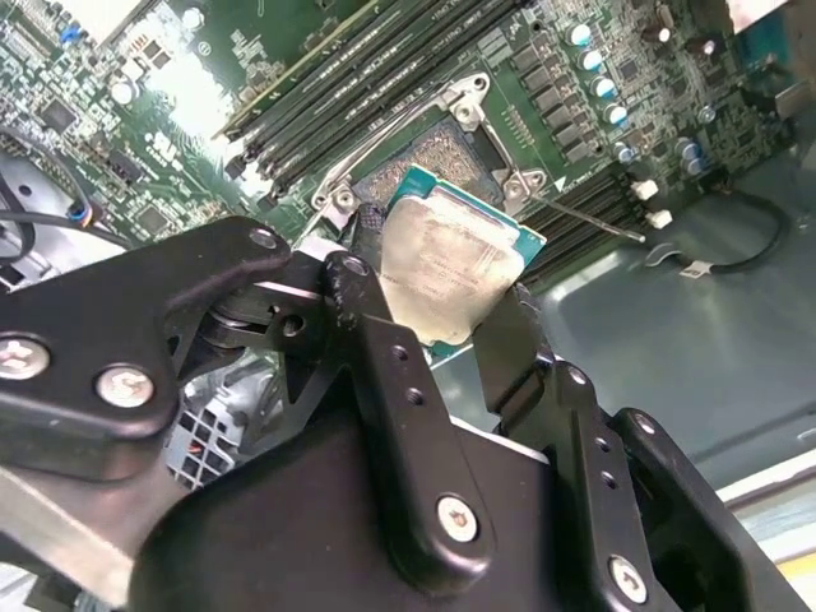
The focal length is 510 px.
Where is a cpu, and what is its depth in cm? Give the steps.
Position in the image: (449, 262)
Endpoints: (381, 228), (498, 298)
Span in the image = √((498 − 381)² + (298 − 228)²) = 136 px
Physical span ≈ 4.1 cm
Distance from the camera = focal length × physical span ÷ span in the image = 510 × 4.1 ÷ 136 = 15.4 cm
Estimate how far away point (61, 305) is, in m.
0.066
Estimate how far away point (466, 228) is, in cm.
13.9
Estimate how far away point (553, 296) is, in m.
0.288
